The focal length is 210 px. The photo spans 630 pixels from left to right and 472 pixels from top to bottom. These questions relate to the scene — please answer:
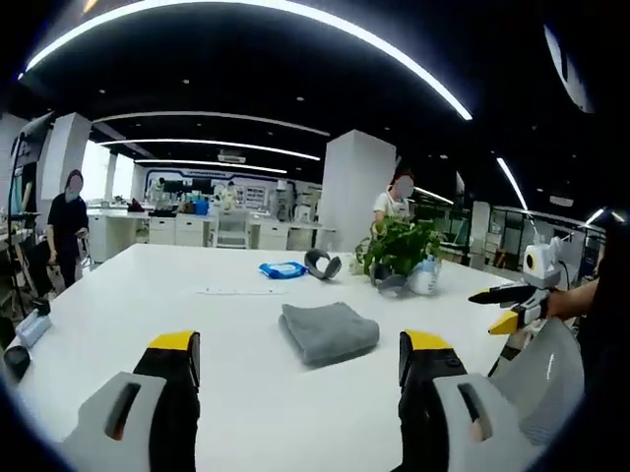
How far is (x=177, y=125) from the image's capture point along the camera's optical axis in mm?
3636

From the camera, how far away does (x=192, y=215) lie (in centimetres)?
293.5

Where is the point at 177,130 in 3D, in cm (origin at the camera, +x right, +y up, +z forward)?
(-318.0, 269.5, 390.0)

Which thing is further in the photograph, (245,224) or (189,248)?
(245,224)

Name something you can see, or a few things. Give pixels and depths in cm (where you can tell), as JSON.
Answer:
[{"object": "towel", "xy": [328, 331], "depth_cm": 38.5}, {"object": "potted plant", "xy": [402, 249], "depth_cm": 75.2}, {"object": "blue packet", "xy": [283, 269], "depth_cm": 81.5}, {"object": "white bottle", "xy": [426, 278], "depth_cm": 70.6}, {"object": "white counter", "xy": [127, 304]}]

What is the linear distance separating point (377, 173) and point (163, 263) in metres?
3.686

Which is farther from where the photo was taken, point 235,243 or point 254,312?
point 235,243

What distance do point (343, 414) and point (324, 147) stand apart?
17.708 ft

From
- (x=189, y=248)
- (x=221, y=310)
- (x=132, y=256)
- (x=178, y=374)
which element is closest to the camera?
(x=178, y=374)

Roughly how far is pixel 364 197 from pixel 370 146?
101.8 centimetres

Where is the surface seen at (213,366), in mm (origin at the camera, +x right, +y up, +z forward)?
(-156, -212, 276)

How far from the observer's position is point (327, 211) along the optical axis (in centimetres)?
404.4

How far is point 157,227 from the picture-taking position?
2.275 m

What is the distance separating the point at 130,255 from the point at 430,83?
276.3cm

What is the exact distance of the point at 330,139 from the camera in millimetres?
4287

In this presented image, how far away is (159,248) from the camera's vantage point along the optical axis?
2.948 ft

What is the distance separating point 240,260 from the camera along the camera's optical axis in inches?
37.18

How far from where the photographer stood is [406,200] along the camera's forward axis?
5.603 ft
